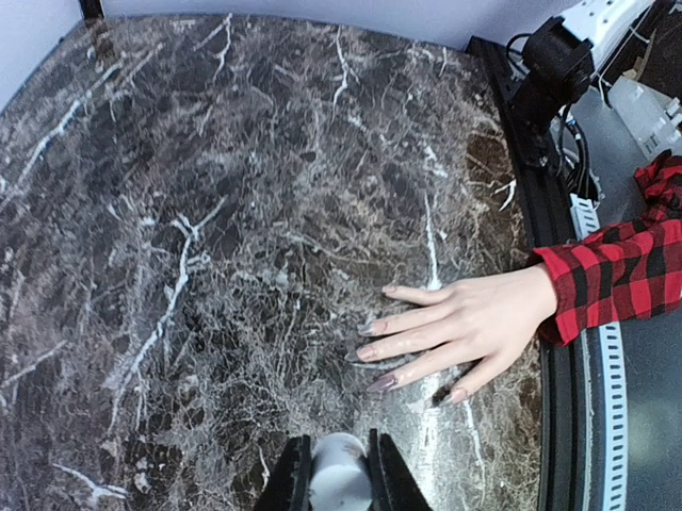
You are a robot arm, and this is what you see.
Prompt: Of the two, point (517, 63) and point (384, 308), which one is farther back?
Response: Point (517, 63).

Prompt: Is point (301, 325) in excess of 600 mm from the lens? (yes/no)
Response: No.

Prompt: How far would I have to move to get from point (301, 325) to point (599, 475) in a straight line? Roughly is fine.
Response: 331 mm.

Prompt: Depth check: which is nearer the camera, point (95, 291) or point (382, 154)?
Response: Point (95, 291).

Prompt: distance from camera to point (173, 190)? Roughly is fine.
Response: 324 mm.

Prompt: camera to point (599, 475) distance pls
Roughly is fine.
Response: 247 mm.

